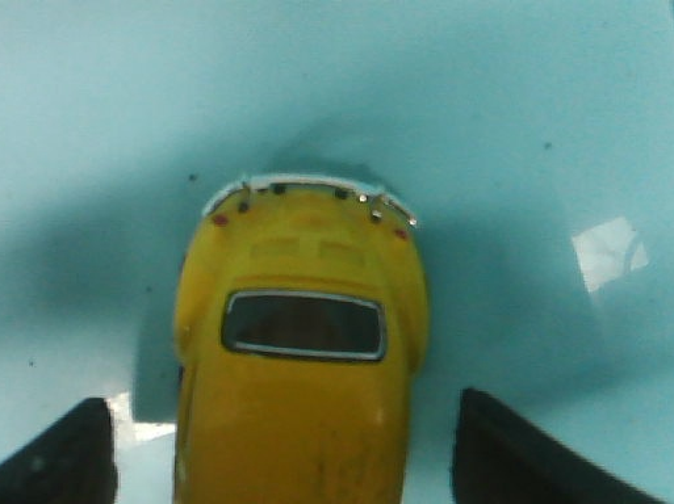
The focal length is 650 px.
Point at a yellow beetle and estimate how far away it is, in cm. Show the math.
Location: (300, 320)
Edges: (180, 399), (408, 413)
Size in pixels = sqrt((408 - 180)^2 + (413 - 399)^2) = 228 px
Actual size: about 3.8 cm
Depth = focal length * actual size / size in pixels = 650 * 3.8 / 228 = 10.8 cm
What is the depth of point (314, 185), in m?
0.12
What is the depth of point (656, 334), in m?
0.13
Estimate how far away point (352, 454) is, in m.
0.10
